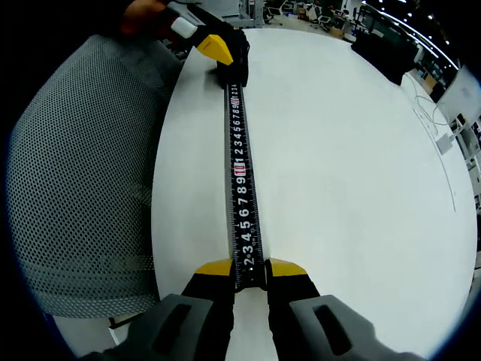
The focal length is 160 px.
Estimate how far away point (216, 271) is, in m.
0.085
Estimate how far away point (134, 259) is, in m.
0.125
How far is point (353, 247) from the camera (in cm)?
12.5
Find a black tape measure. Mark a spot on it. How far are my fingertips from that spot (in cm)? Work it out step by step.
Where the fingertips would meet: pixel (251, 258), depth ≈ 12.5 cm
Black tape measure: pixel (248, 256), depth ≈ 11.9 cm
Ahead = object depth − fingertip depth = 11.9 − 12.5 = -0.6 cm
Right of the fingertips ≈ -0.2 cm
Down from the fingertips ≈ -0.5 cm
Straight-line distance = √(ahead² + right² + down²) = √((-0.6)² + (-0.2)² + (-0.5)²) = 0.8 cm
